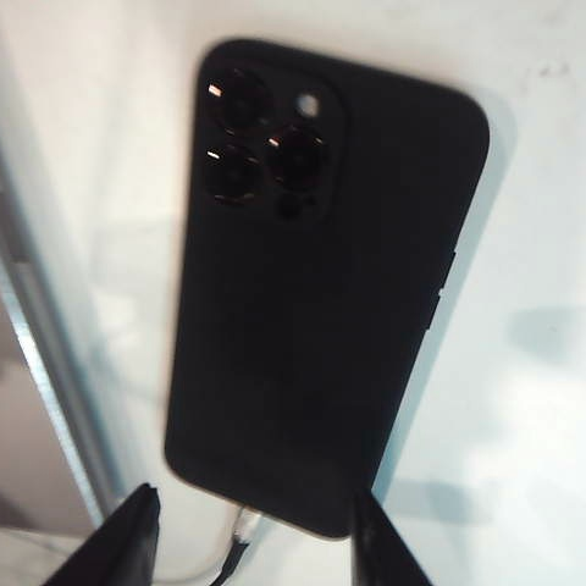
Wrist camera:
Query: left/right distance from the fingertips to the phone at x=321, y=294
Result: About 1.1cm to the right, I think.
